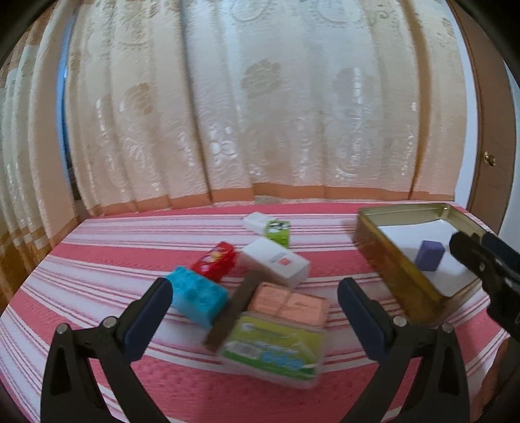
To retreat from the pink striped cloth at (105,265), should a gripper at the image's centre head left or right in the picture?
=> Right.
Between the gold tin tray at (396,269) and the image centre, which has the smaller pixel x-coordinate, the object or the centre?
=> The centre.
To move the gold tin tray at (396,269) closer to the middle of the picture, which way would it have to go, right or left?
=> Left.
